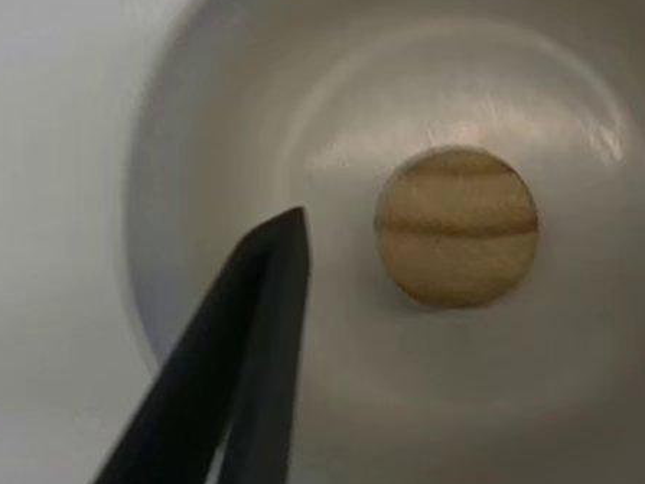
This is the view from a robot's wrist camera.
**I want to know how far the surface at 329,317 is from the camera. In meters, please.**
0.217 meters.

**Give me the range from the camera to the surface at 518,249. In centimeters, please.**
20.2 centimeters.

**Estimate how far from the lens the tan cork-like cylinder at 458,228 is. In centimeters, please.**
20.2 centimeters.

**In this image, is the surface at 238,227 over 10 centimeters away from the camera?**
Yes.

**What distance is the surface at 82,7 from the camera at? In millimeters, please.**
233 millimeters.

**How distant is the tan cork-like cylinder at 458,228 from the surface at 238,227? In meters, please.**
0.048 meters.

